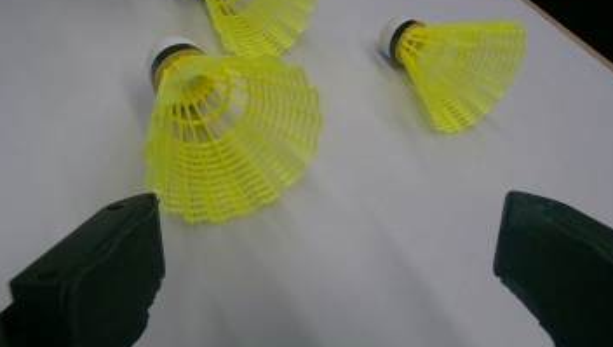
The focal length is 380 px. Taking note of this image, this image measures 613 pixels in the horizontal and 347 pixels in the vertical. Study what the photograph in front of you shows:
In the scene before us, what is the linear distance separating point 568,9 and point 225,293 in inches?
76.62

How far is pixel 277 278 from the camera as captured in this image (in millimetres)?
137

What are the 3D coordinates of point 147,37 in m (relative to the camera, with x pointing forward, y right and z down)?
(0.193, -0.082, -0.070)

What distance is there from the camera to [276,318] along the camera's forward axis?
0.421 feet

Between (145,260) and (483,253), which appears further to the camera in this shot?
(483,253)

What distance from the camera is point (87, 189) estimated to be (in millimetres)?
134

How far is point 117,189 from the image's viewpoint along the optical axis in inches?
5.43

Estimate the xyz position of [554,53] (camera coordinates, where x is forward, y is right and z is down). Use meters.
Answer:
(0.357, 0.230, -0.111)

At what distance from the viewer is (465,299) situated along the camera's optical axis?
0.520 ft

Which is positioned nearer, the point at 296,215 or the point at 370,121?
the point at 296,215

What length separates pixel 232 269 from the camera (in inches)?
5.25

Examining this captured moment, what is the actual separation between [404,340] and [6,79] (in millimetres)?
188

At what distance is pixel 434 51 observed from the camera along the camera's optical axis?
23.1cm

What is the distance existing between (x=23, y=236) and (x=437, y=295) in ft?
0.499

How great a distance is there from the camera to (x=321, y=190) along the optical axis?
16.9 centimetres

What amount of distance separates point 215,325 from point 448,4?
1.124 feet

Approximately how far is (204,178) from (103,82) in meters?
0.067

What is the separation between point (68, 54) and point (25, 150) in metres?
0.057

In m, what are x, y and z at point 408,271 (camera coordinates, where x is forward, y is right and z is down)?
(0.157, 0.042, 0.041)

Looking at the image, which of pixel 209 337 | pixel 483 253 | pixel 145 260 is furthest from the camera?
pixel 483 253

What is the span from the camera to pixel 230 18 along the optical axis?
0.217 m

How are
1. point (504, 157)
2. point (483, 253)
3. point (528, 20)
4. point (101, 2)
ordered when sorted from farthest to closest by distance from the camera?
point (528, 20) > point (504, 157) > point (101, 2) > point (483, 253)
